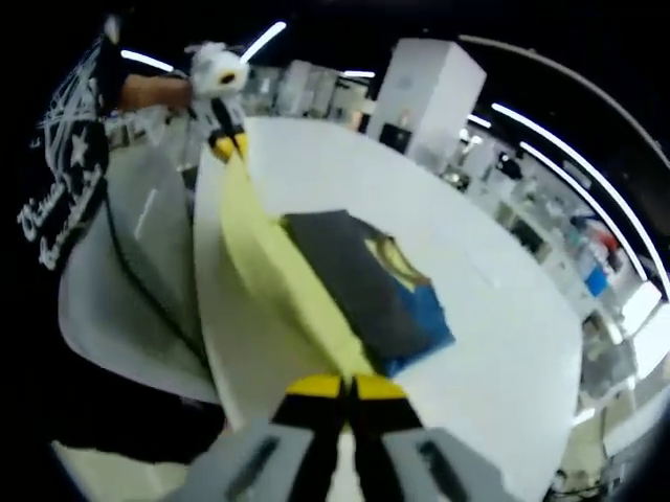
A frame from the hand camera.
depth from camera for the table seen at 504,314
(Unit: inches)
About 15.5 in from the camera.
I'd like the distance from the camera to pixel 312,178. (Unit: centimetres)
I'd estimate 58.7 cm.
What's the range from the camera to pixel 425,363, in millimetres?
265 mm, roughly.
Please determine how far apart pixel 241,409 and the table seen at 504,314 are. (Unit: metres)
Roughly 0.516 m in a straight line.
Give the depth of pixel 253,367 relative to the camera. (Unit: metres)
It's 0.205 m away.
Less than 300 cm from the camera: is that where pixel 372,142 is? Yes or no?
yes
